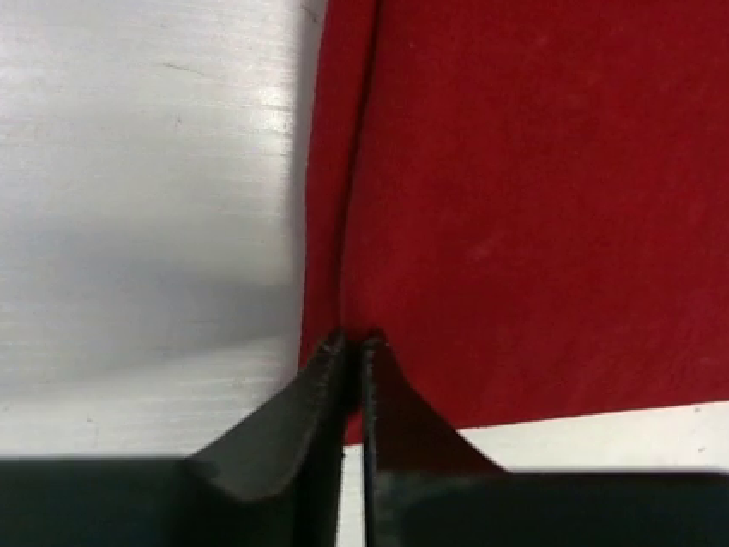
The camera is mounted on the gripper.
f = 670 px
Quick one: the point at (597, 311) nearer the lens than the point at (215, 57)? Answer in JSON.
Answer: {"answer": false}
Looking at this photo, is the point at (710, 300) farther from the camera than the point at (632, 186)? Answer in JSON.
Answer: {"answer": true}
Please tell me whether the red cloth seen at (599, 155) or the point at (55, 237) is farther from the camera. Answer in JSON.
Answer: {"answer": "red cloth seen at (599, 155)"}
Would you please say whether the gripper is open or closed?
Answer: It looks closed.
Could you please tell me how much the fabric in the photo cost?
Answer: The photo can't show that.
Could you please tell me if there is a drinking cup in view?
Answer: No, there isn't.
